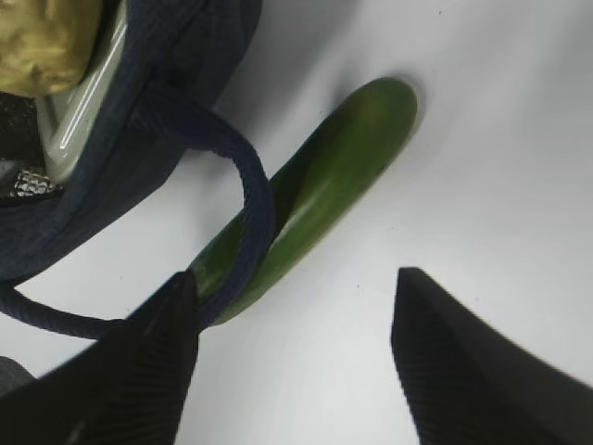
**Question:** Please give distance of pixel (461, 385) from pixel (403, 126). Give it in cm. A rough figure will do.
**Answer:** 16cm

**Question:** I want to know how far pixel (118, 375) is from the camera. Give it in cm. A rough figure will do.
**Answer:** 7cm

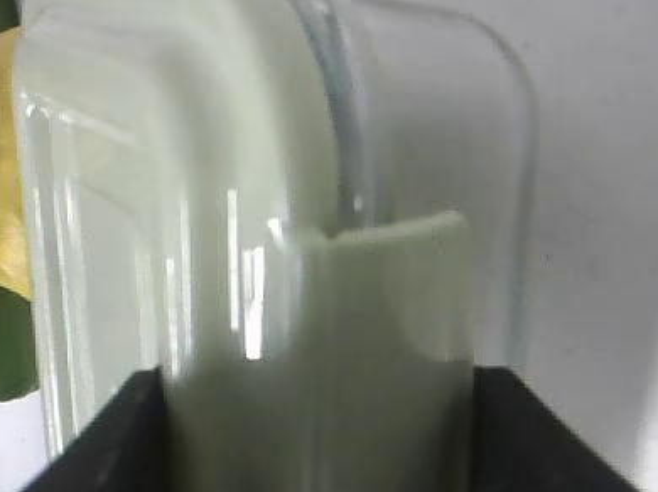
**Question:** Please give distance of pixel (338, 322) from pixel (373, 390). Give it in cm. A rough figure will do.
**Answer:** 1cm

**Question:** I want to know how far pixel (431, 400) is from the camera. Give it in cm. A rough figure will do.
**Answer:** 10cm

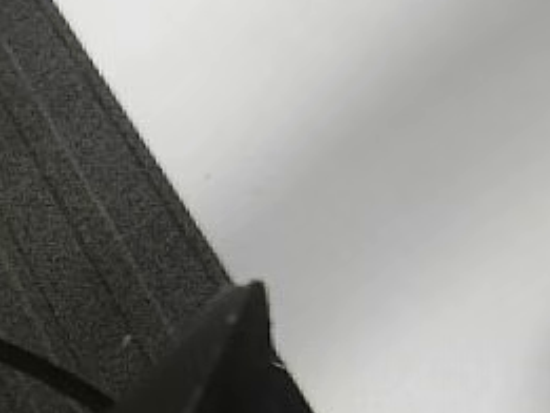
**Question:** Please give distance of pixel (20, 211) from pixel (87, 171). Give it in cm. A rough figure will do.
**Answer:** 10cm

**Question:** I want to know how far pixel (36, 241) is from the camera. Give it in cm. A rough figure will do.
**Answer:** 127cm

